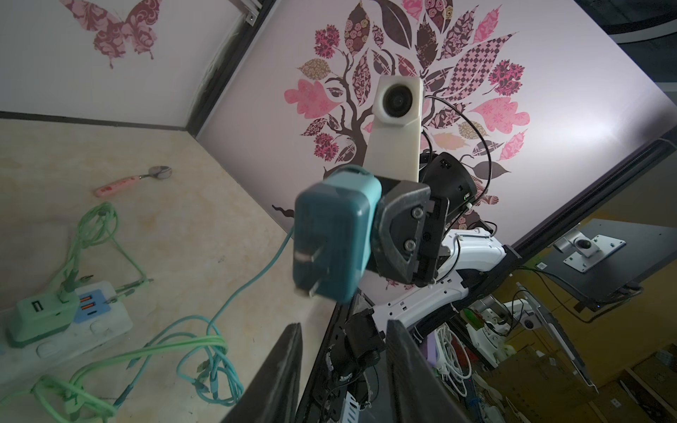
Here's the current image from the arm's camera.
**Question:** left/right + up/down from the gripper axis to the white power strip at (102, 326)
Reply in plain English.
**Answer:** The alignment correction needed for the white power strip at (102, 326) in the gripper's frame is 29.8 centimetres to the left and 17.4 centimetres down.

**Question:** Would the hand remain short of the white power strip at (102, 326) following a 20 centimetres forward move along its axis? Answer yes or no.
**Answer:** No.

